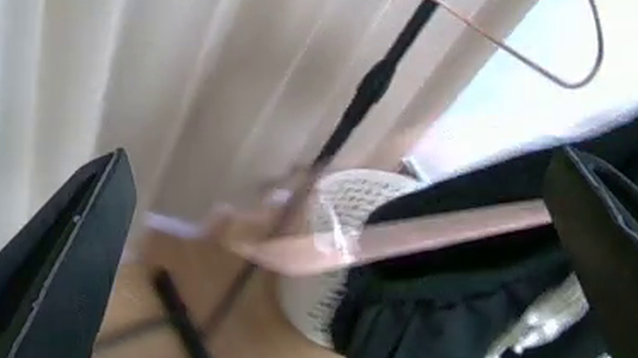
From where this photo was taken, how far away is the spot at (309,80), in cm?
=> 111.0 centimetres
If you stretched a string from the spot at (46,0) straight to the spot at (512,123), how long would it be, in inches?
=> 47.8 inches
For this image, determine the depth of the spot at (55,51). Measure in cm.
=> 72.1 centimetres
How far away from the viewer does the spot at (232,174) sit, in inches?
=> 49.6 inches
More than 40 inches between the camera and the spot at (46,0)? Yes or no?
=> no
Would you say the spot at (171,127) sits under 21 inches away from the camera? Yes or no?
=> no
